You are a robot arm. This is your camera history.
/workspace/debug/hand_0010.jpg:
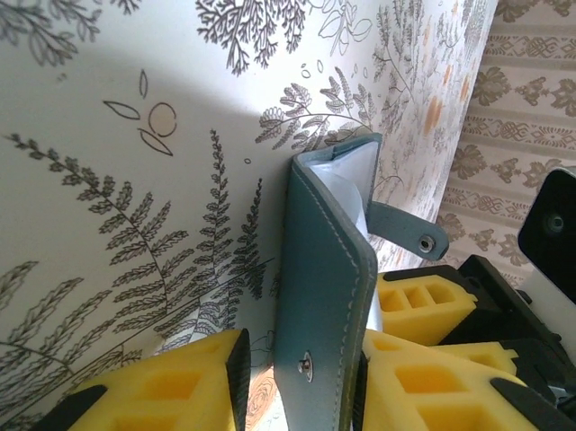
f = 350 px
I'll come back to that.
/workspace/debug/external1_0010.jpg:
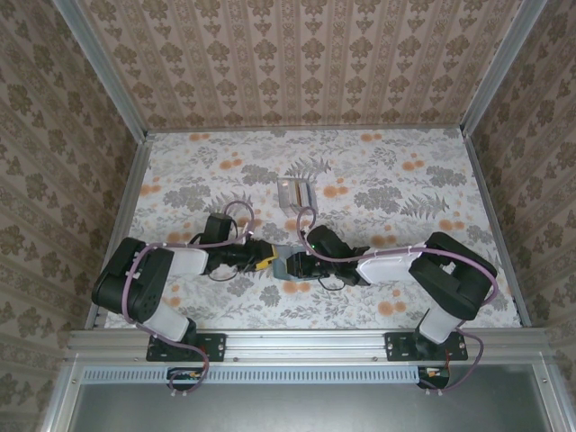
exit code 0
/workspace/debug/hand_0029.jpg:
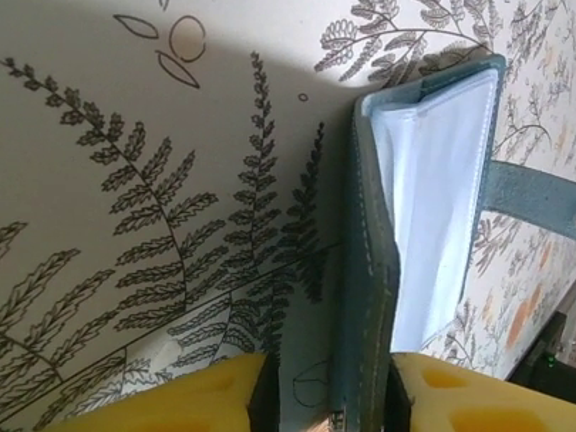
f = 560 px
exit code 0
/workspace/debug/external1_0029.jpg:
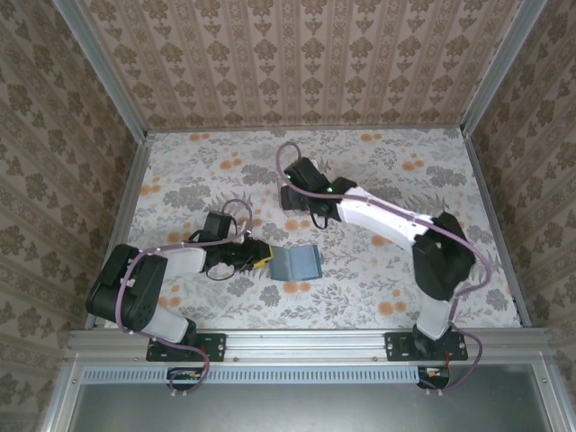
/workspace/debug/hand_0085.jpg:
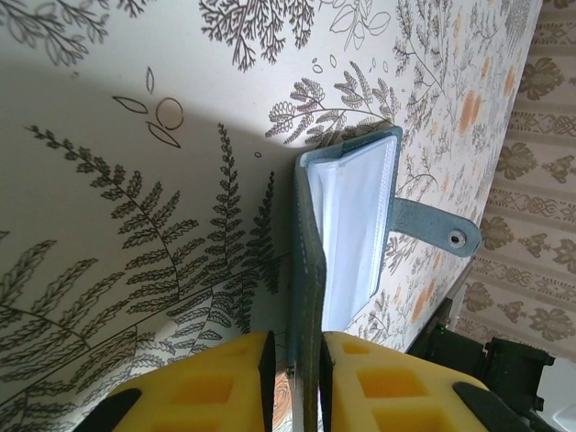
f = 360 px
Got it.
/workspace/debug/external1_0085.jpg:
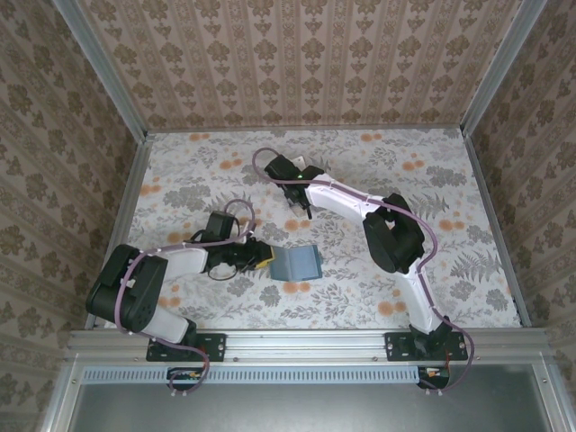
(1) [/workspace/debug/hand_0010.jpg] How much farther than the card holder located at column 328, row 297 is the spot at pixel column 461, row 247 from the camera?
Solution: 63.1 centimeters
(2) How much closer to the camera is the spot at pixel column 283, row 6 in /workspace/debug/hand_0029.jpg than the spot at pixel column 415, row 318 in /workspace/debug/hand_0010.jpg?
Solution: 4.0 centimeters
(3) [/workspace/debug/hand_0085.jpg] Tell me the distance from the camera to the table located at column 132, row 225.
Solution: 8.2 centimeters
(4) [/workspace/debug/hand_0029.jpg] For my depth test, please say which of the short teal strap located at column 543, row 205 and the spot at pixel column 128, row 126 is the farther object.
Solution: the short teal strap located at column 543, row 205
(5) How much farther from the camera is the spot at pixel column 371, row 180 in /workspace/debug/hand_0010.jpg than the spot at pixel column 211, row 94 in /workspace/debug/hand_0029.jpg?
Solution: 7.4 centimeters
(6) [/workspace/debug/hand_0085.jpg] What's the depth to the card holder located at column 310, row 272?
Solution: 7.8 centimeters
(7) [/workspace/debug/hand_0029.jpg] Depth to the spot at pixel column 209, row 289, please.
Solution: 11.1 centimeters
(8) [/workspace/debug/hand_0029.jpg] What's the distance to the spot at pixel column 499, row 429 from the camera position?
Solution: 7.1 centimeters
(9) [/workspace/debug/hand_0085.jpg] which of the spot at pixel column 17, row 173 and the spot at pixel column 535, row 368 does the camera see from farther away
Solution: the spot at pixel column 535, row 368
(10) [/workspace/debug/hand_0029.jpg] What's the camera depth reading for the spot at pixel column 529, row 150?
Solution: 27.4 centimeters
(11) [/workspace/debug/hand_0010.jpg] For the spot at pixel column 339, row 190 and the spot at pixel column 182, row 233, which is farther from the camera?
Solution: the spot at pixel column 339, row 190
